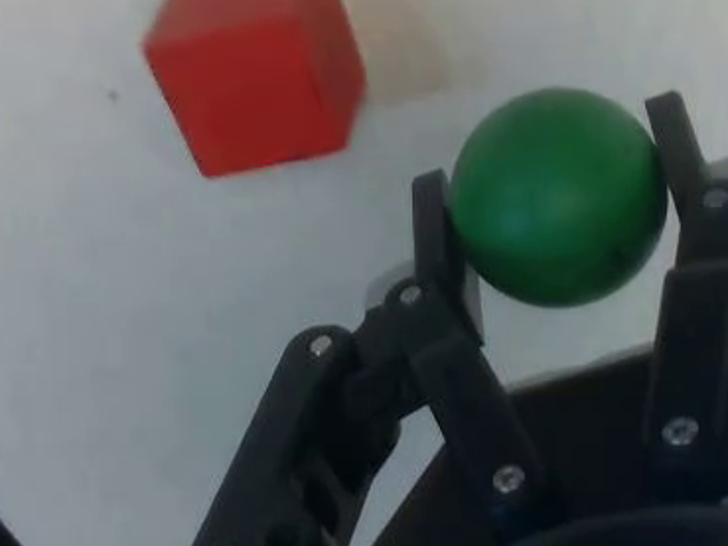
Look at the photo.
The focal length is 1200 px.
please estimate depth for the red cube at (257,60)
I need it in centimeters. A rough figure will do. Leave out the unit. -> 36
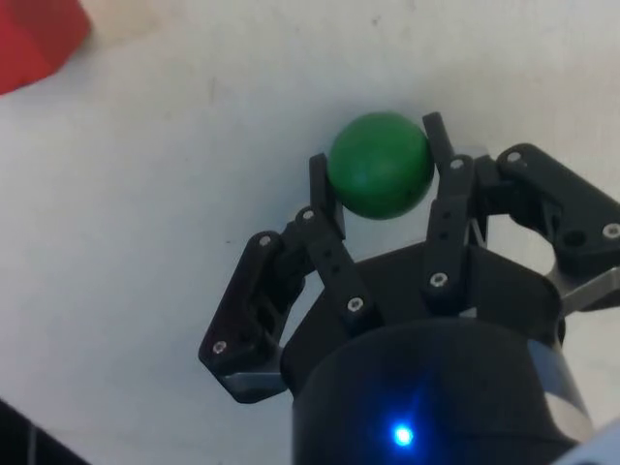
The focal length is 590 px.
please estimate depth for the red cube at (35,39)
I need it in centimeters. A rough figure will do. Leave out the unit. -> 22
